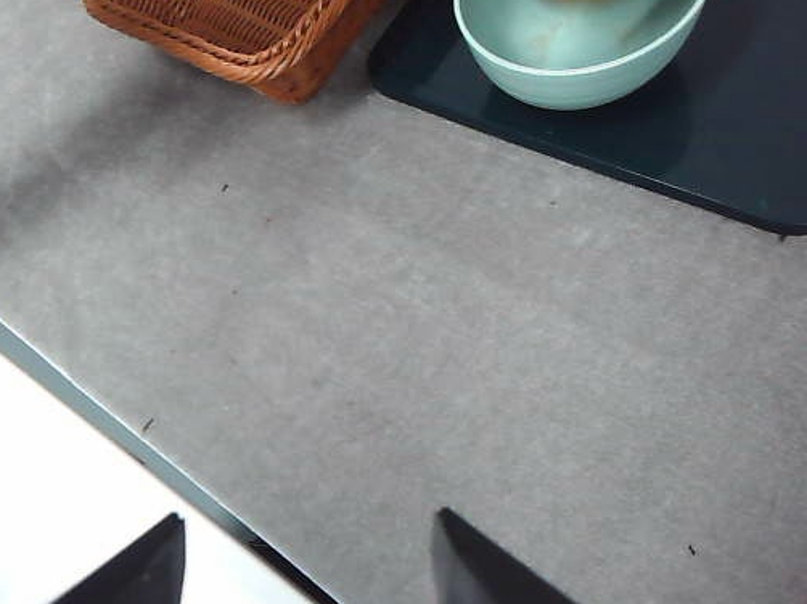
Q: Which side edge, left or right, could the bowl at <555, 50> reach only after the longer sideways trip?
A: left
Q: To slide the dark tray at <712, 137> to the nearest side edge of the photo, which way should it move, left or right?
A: right
